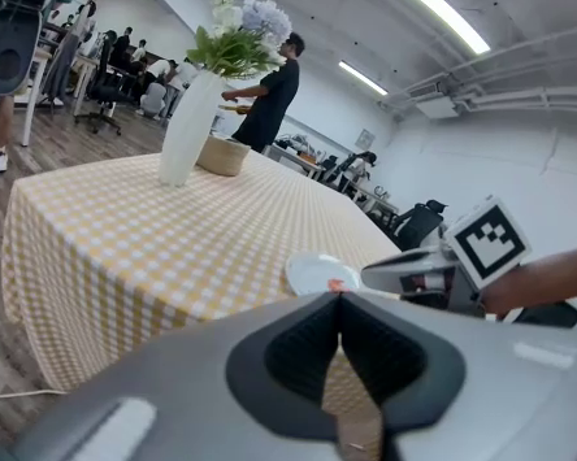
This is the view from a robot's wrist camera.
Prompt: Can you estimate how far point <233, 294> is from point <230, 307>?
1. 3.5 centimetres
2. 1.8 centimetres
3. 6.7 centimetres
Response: 2.

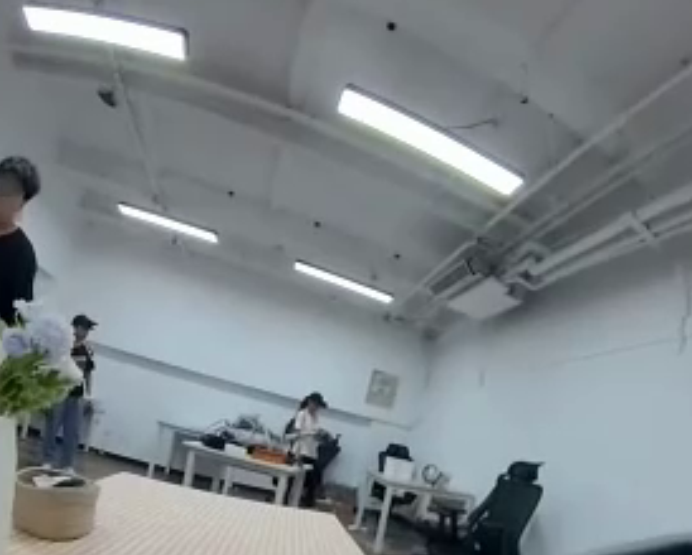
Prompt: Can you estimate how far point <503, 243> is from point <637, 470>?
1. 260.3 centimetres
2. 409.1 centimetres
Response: 1.

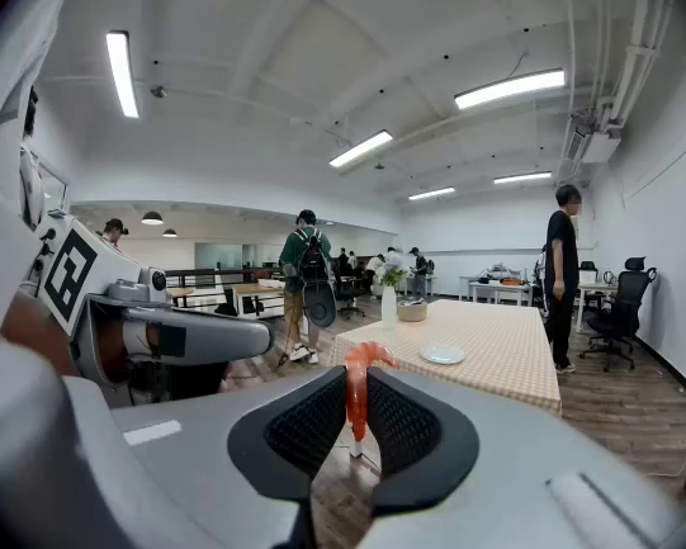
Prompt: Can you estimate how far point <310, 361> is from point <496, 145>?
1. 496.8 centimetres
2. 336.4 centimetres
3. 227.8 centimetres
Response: 1.

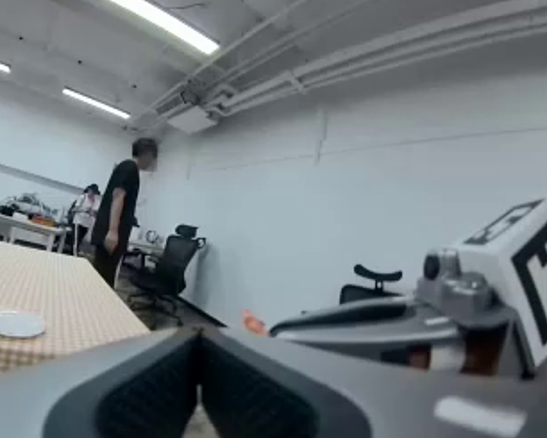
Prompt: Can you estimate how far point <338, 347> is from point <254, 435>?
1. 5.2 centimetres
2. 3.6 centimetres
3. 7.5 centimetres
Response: 3.

